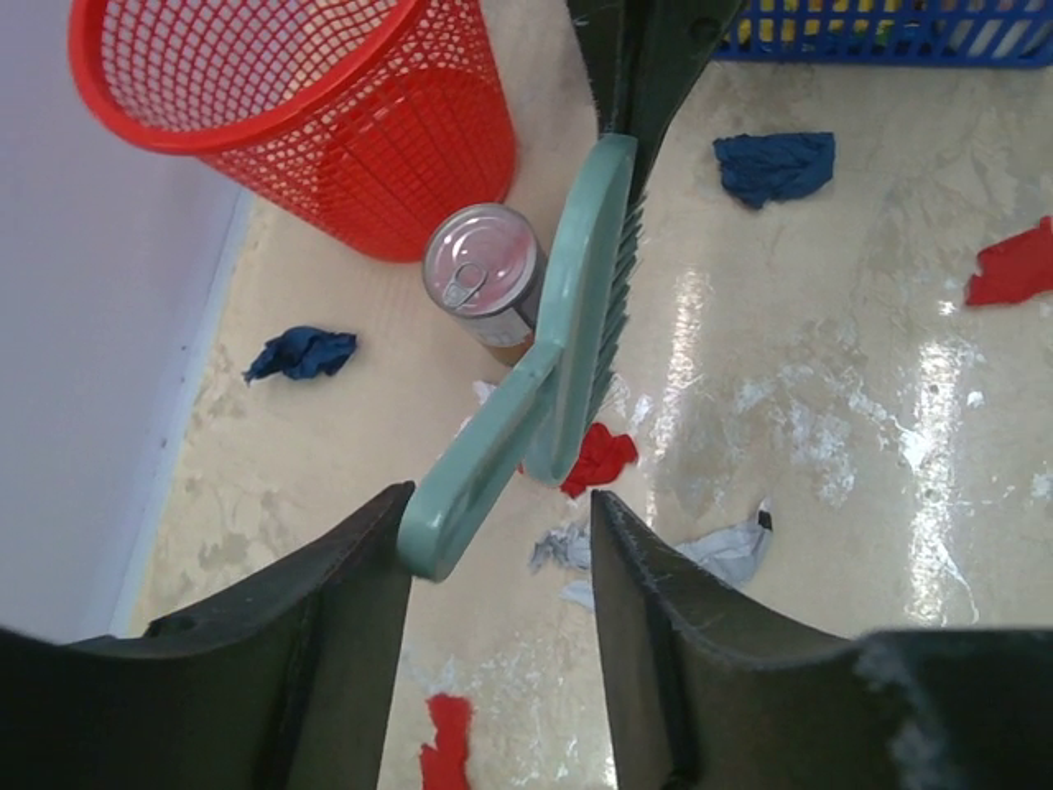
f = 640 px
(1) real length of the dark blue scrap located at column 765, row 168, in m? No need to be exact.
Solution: Approximately 0.07 m
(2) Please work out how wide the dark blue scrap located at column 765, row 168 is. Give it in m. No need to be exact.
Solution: Approximately 0.04 m
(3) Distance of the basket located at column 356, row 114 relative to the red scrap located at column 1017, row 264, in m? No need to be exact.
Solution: Approximately 0.41 m
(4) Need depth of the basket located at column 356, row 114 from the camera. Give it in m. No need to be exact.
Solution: Approximately 0.34 m
